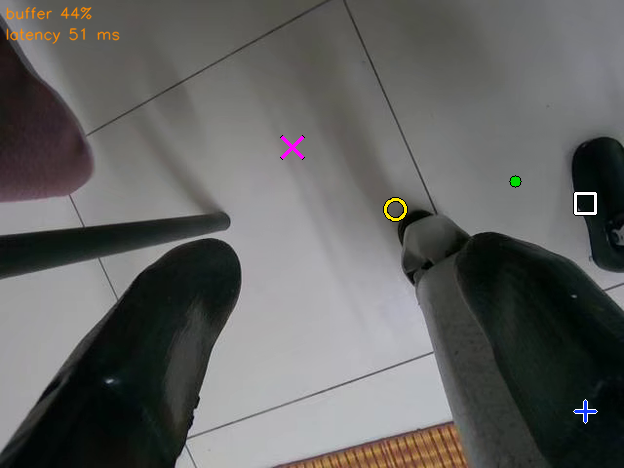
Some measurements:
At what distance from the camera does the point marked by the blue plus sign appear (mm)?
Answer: 60
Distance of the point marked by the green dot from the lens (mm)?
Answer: 576
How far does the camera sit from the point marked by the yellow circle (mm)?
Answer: 597
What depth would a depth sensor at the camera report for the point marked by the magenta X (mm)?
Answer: 608
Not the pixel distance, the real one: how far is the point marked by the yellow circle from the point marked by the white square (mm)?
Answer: 258
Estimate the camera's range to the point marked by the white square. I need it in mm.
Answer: 550
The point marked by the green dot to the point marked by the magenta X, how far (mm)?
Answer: 329
